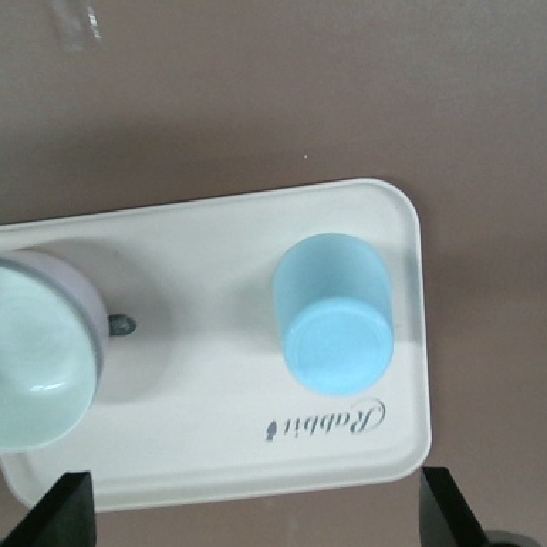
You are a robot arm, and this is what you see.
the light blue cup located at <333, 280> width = 59 mm
